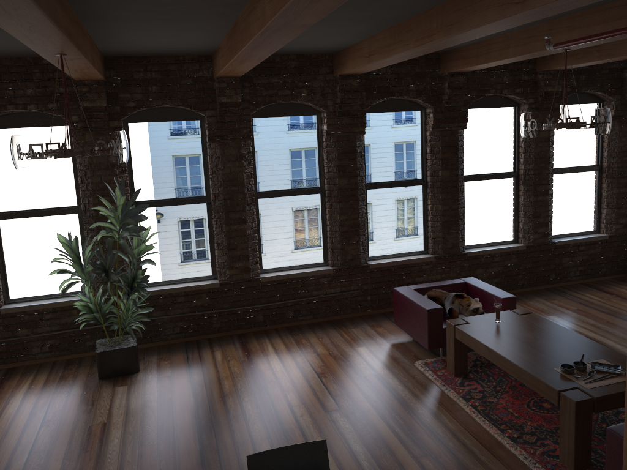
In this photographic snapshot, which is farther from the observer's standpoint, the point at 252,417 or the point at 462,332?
the point at 462,332

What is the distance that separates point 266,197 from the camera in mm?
6859

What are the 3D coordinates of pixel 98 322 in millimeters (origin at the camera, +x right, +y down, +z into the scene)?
(-2355, 1239, 5952)

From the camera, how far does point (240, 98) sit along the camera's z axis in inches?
245

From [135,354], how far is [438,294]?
3.36 meters

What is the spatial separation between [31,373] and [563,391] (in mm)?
5308

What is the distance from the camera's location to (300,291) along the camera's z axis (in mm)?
6974

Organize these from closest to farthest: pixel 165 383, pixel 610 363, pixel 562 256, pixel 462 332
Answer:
pixel 610 363
pixel 462 332
pixel 165 383
pixel 562 256

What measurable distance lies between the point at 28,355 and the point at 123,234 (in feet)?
6.90

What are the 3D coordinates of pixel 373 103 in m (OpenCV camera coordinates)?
(0.76, -1.35, 6.87)

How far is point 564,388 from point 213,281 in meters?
4.16

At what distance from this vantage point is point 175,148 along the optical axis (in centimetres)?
651

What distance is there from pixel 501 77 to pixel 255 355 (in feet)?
15.9

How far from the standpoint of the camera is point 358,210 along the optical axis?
7.05m

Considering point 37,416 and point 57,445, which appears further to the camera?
point 37,416

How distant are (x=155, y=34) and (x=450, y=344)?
4025 millimetres

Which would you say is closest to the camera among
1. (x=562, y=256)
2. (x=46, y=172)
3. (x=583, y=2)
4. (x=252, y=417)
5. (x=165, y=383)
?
(x=583, y=2)

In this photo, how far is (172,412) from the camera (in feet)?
16.2

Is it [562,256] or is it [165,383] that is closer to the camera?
[165,383]

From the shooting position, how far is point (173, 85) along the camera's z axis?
6184mm

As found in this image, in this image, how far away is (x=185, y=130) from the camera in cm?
652

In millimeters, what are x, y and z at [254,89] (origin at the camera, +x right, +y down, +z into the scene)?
(-703, -1431, 6451)

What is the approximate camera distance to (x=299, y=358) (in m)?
5.99
